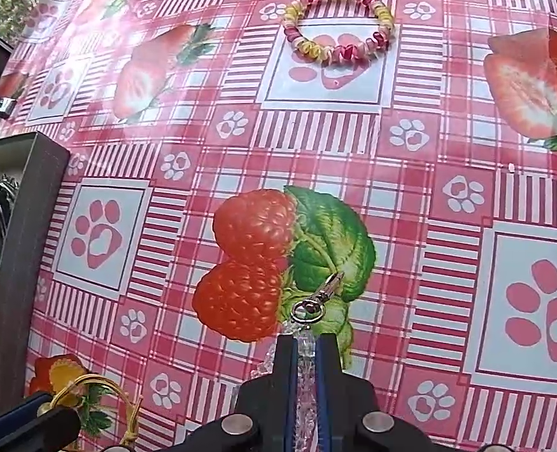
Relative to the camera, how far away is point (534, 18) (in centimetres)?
17.7

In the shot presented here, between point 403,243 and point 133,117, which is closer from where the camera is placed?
point 403,243

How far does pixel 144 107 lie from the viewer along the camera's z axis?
250 millimetres

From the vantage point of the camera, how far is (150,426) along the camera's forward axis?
182 millimetres

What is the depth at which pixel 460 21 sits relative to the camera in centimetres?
19.3

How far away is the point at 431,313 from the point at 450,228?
3.9cm

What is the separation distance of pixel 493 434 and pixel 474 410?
0.047 ft

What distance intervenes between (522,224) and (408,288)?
61 millimetres

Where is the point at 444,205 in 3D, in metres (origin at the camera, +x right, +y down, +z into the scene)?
(0.075, -0.010, 0.167)

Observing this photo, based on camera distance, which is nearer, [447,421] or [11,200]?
[447,421]

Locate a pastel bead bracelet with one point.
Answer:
(338, 28)

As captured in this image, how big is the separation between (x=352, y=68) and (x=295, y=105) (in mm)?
39

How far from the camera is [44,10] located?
37.5 cm

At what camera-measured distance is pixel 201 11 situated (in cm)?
26.5

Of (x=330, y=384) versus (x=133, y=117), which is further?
(x=133, y=117)

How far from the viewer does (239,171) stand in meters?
0.209

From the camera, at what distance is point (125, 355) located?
0.199 metres

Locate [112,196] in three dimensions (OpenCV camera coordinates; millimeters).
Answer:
(-106, -20, 234)
